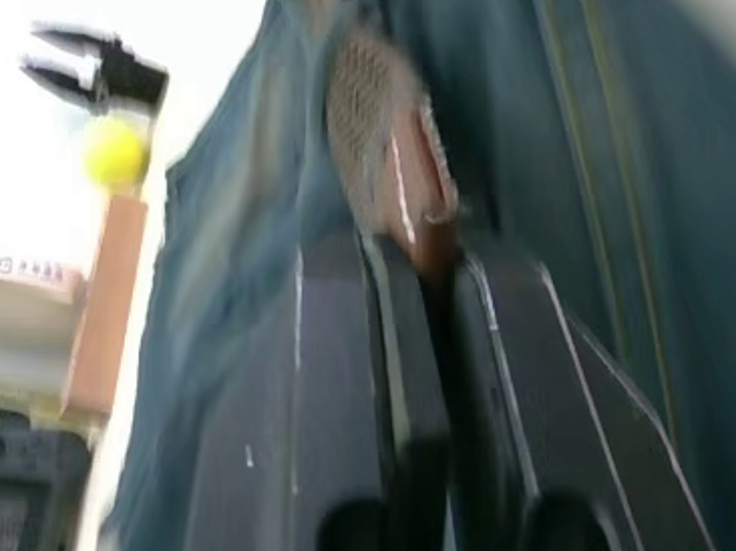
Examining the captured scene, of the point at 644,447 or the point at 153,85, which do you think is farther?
the point at 153,85

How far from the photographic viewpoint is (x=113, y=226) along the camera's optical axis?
25.90 inches

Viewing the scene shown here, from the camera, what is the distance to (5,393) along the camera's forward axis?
0.63 metres

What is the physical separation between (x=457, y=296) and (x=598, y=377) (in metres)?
0.01

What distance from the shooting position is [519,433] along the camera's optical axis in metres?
0.06

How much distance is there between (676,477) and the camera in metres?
0.06

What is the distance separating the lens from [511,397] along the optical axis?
0.06 meters

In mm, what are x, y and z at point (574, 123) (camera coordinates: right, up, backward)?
(32, 24, -122)

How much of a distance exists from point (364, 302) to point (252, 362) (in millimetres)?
11

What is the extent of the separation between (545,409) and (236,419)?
0.03 m

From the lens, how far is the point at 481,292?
0.07m

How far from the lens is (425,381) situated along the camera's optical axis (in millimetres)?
67

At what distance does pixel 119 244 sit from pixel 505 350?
0.62m

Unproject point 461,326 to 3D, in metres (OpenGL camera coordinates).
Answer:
(0.008, -0.005, -0.072)

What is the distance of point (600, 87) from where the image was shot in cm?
12.5

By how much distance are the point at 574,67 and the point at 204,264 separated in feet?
0.76

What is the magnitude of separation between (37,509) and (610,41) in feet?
1.81

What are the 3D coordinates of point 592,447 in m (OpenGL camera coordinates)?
(0.017, -0.013, -0.062)

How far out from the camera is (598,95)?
124 millimetres

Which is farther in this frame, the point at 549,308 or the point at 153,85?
the point at 153,85
